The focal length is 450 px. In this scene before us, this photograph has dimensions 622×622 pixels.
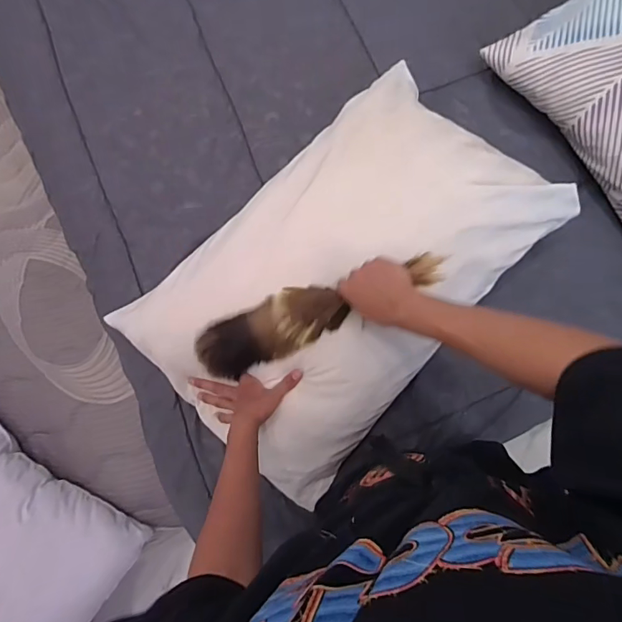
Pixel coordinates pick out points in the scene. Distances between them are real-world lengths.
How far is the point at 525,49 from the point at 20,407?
1.304 metres

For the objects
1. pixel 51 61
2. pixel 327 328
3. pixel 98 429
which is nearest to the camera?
pixel 327 328

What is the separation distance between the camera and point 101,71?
34.52 inches

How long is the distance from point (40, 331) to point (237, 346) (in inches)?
27.56

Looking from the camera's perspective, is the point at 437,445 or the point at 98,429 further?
the point at 98,429

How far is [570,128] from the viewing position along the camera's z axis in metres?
0.792

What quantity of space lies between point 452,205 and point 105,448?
0.886 m

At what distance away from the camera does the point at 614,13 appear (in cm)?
76.0

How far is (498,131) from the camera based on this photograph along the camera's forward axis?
2.816 ft

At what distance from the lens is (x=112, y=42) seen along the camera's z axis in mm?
884

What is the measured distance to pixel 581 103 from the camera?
76.4 cm

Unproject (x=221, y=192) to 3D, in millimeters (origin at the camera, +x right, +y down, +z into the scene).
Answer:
(-166, -219, 843)

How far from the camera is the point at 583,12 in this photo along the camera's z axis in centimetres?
77.5

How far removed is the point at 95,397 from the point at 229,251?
64.2cm

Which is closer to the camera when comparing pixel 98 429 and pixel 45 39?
pixel 45 39

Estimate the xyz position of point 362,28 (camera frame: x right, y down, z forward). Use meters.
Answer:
(0.103, -0.564, 0.909)

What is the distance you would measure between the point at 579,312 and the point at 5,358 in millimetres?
1250

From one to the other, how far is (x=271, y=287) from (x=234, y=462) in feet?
0.819

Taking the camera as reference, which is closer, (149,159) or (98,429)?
(149,159)

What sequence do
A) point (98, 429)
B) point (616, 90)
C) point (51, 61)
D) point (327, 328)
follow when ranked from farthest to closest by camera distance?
point (98, 429), point (51, 61), point (616, 90), point (327, 328)

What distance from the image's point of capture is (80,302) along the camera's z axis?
1.118 m

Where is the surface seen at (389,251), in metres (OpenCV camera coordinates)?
(0.116, -0.088, 0.673)

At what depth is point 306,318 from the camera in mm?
644
